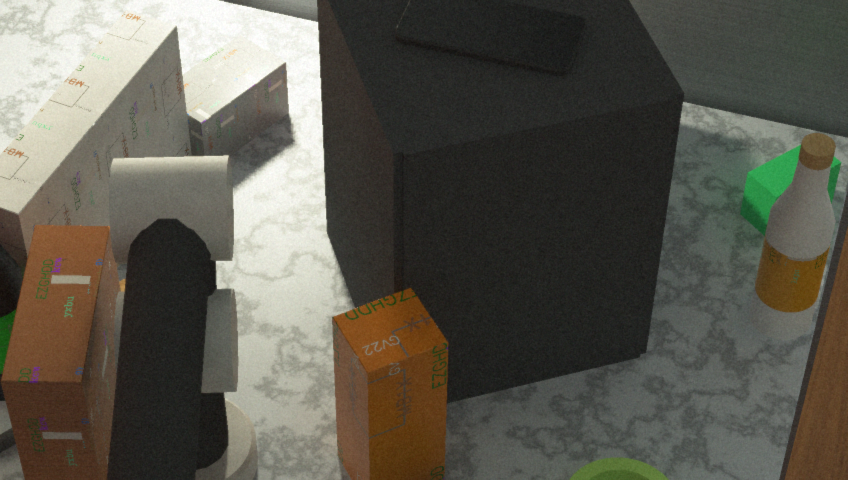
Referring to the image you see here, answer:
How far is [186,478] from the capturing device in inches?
56.57

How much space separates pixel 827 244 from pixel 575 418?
0.281 metres

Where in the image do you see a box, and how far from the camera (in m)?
(234,97), 1.934 m

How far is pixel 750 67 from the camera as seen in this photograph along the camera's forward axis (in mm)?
1992

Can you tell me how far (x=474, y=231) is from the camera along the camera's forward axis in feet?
5.236

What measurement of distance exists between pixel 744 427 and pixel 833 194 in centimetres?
31.4

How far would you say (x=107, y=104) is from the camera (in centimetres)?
174.6

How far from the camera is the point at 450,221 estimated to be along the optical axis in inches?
62.12

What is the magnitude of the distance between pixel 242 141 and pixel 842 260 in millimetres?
1373

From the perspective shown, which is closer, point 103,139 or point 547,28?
point 547,28

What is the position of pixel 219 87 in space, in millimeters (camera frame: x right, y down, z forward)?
(-211, -157, 1944)

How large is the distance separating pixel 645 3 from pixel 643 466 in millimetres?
553

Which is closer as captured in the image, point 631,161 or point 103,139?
point 631,161

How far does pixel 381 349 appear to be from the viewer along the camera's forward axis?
1.548 metres

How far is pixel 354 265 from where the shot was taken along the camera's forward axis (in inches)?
70.42

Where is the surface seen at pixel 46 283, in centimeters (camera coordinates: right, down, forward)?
(-31.4, 3.6, 157.1)

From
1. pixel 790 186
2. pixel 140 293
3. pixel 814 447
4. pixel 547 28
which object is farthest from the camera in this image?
pixel 814 447

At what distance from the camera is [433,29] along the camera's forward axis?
159.8 cm
